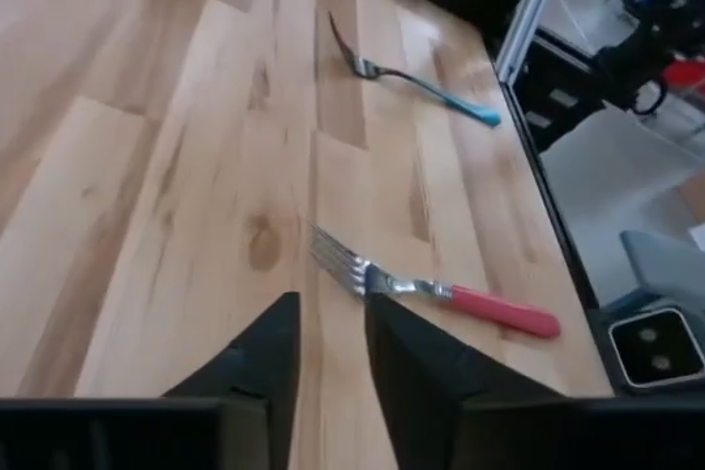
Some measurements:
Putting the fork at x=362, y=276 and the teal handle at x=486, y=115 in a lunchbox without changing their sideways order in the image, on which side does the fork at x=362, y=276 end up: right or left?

left

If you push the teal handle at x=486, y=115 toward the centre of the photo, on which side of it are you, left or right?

right

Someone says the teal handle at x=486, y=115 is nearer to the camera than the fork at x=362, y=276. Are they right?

no

